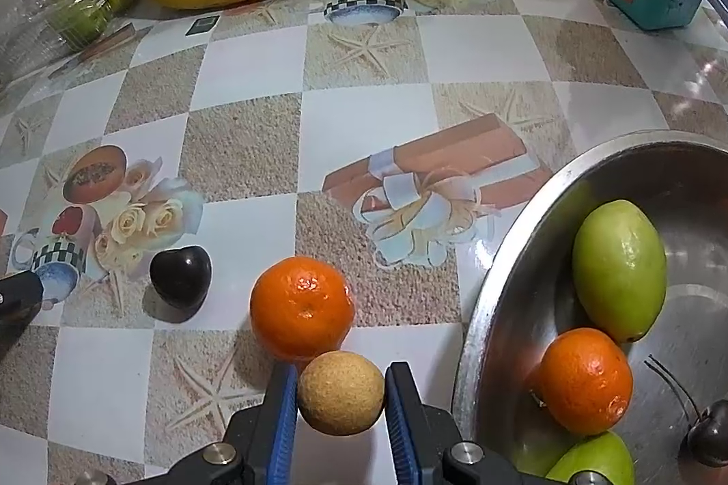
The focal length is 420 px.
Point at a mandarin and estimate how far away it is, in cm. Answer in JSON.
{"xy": [302, 302], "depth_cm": 13.8}
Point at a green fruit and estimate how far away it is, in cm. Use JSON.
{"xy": [620, 264], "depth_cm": 11.9}
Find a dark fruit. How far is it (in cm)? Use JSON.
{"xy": [180, 274], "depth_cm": 16.3}
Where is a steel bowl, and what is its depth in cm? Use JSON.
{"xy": [692, 184], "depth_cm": 13.7}
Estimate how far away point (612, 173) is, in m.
0.137
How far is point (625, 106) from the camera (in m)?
0.174
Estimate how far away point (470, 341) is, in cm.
12.2
